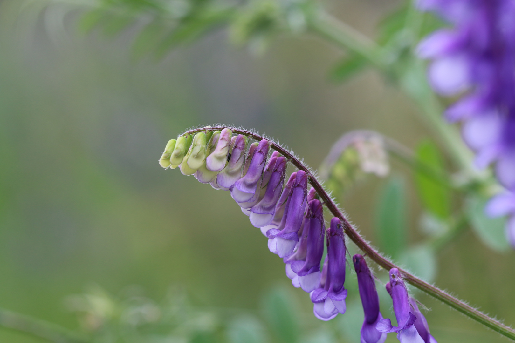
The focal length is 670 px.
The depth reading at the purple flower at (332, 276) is 0.09 m.
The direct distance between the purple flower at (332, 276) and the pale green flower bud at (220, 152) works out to 0.02 m.
